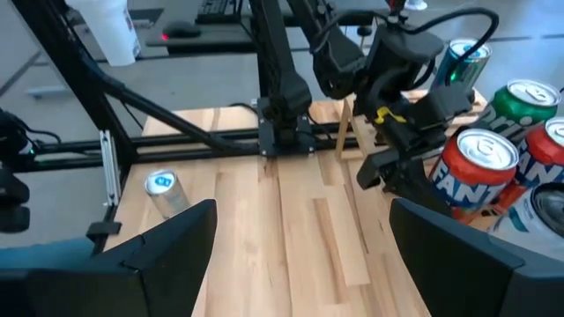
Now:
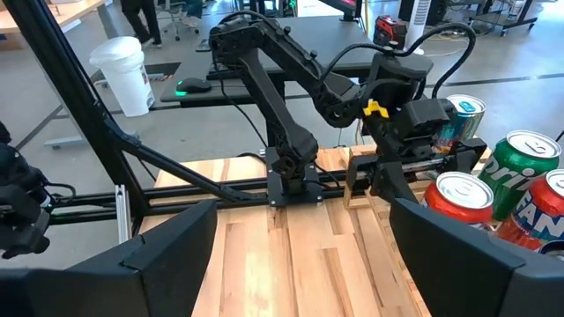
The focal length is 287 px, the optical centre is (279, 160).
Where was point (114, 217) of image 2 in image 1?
[100, 164]
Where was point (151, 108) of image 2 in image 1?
[137, 58]
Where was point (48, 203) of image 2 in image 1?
[30, 149]
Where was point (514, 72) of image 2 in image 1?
[517, 31]
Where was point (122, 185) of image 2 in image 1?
[106, 130]
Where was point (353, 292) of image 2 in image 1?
[341, 240]
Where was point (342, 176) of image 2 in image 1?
[334, 128]
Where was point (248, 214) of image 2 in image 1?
[239, 163]
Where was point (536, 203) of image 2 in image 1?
[531, 152]
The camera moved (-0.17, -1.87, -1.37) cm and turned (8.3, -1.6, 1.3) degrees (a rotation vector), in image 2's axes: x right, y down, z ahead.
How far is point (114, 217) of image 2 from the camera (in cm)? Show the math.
Match in image 1: (100, 164)
Lens distortion: small
With the camera's turn undone = (100, 164) rotated by (-8.3, 1.6, -1.3) degrees = (109, 210)
Shift in y = 210 - 217 = -7 px, too small to triangulate
Depth ≈ 64.9 cm
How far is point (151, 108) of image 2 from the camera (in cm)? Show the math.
Match in image 1: (137, 58)
Lens distortion: small
With the camera's turn undone = (137, 58) rotated by (-8.3, 1.6, -1.3) degrees = (150, 107)
Shift in x = 150 - 151 = -1 px, too small to triangulate
Depth ≈ 262.4 cm
